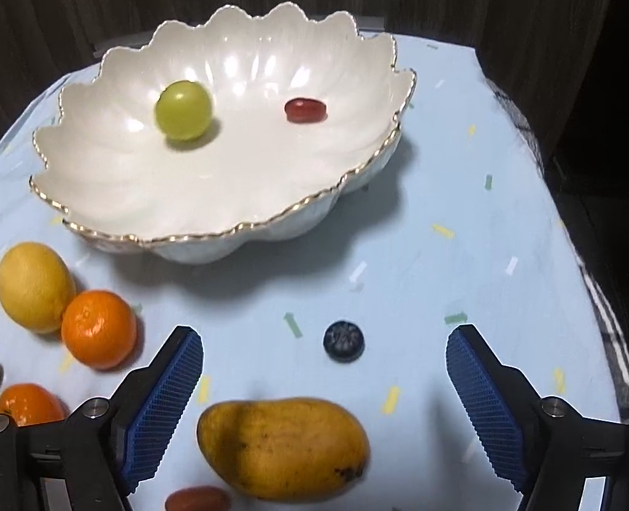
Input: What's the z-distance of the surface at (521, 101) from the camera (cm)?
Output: Approximately 64.7cm.
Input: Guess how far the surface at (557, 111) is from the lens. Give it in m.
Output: Roughly 0.626m.
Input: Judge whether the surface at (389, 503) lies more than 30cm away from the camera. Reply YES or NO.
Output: NO.
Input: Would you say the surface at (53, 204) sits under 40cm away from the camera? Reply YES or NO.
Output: YES.
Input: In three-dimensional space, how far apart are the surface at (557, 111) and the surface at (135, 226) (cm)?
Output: They're about 78.8cm apart.
